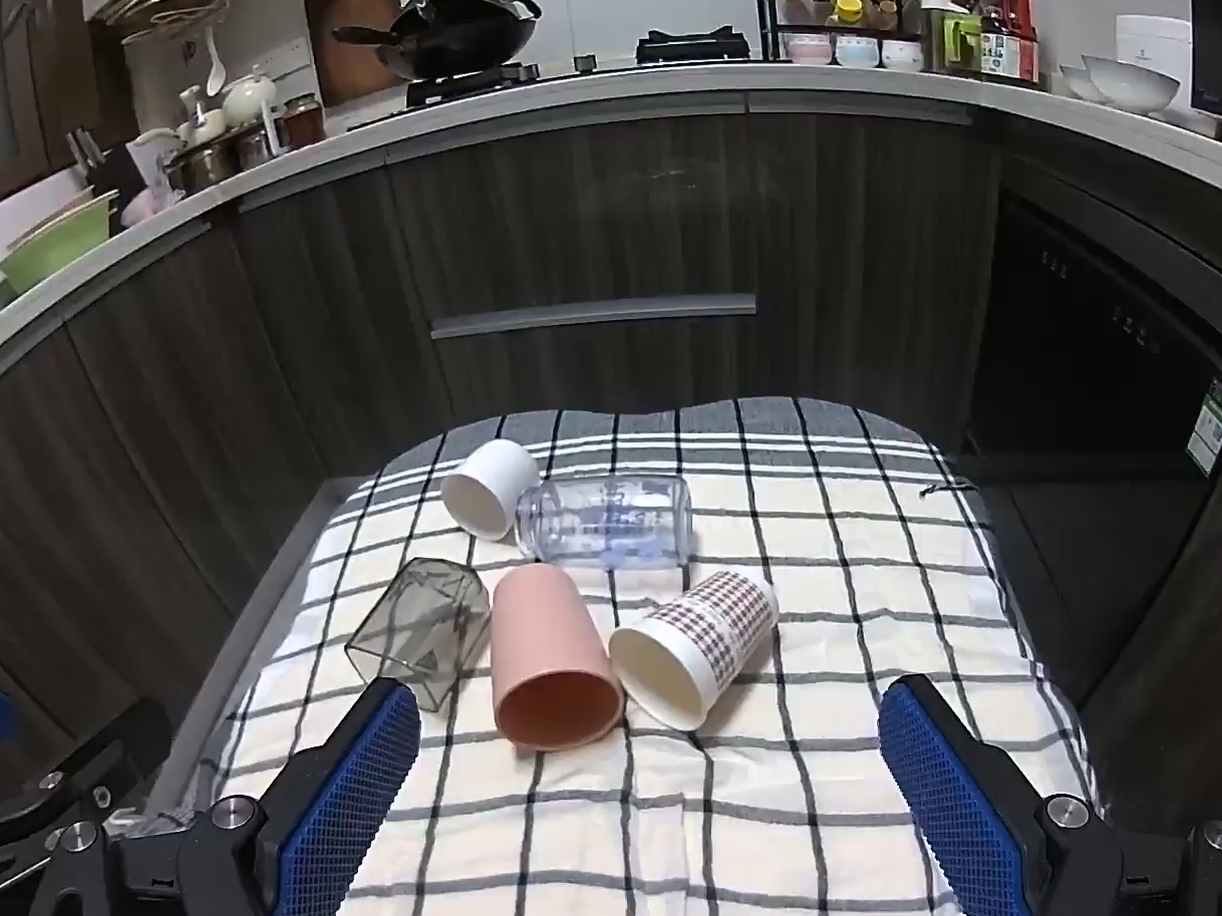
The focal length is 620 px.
Q: wondering how long the pink cup @ (558, 694) is
(in inches) No need to be exact.
A: 5
Q: How wide should I open the fingers to get around the pink cup @ (558, 694)? (in inches) No need to be exact.
A: 3
Q: Which is nearer to us in this shot, the pink cup @ (558, 694) or the black wok?
A: pink cup
